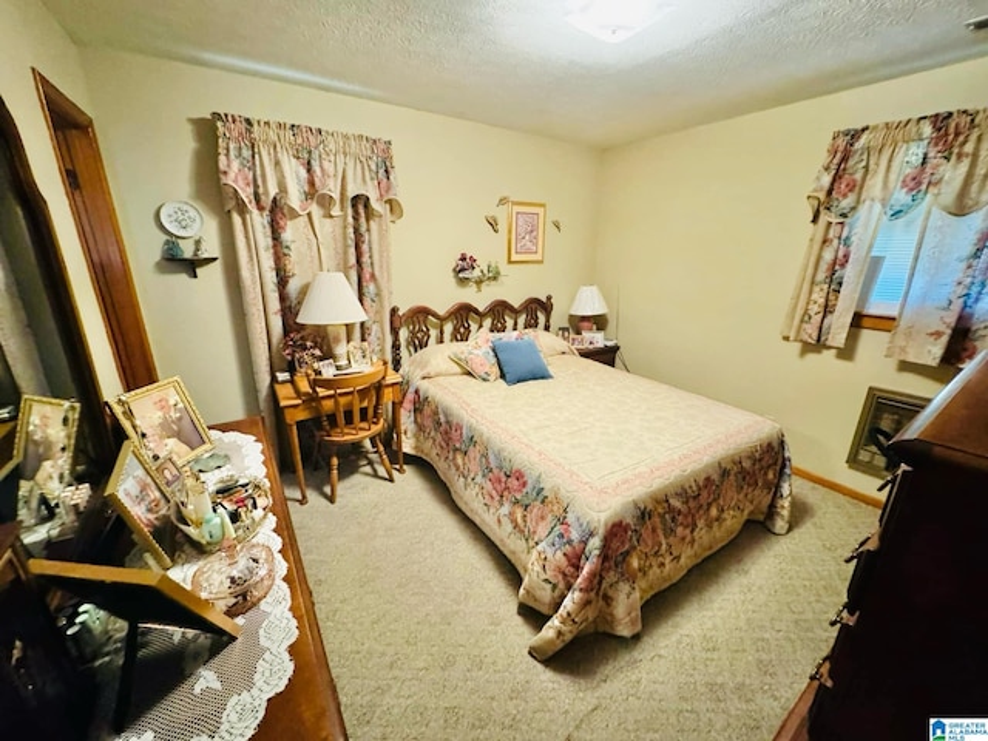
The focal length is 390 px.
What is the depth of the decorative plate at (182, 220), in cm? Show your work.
Opposite edges: (157, 218), (203, 218)
Actual span ~ 25.7 cm
Span in the image = 203 - 157 = 46 px
Distance from the camera = focal length * actual span / span in the image = 390 * 25.7 / 46 = 217.9 cm
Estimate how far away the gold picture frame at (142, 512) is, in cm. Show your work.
Opposite edges: (113, 469), (171, 565)
Actual span ~ 26.6 cm
Span in the image = sqrt((171 - 113)**2 + (565 - 469)**2) = 112 px
Distance from the camera = focal length * actual span / span in the image = 390 * 26.6 / 112 = 92.6 cm
